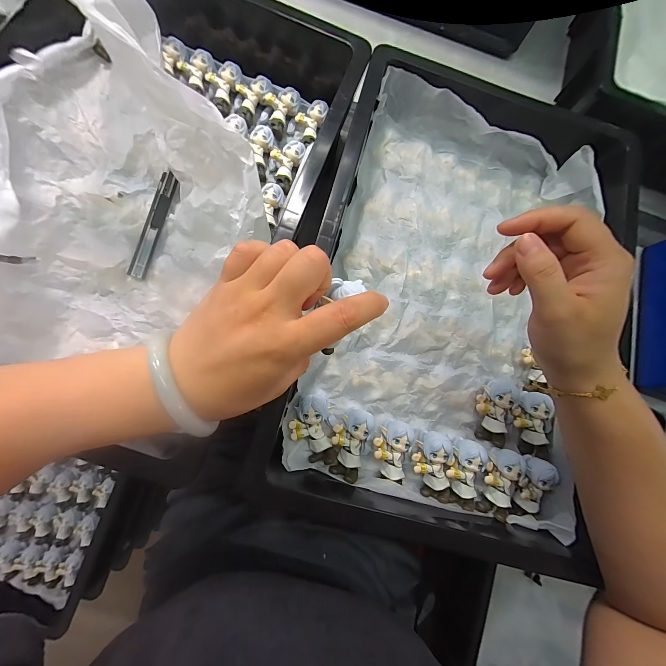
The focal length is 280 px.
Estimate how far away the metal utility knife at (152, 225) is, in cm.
28.4
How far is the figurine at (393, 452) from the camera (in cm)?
26.9
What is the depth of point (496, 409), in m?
0.279
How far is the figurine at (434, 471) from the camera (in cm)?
27.1
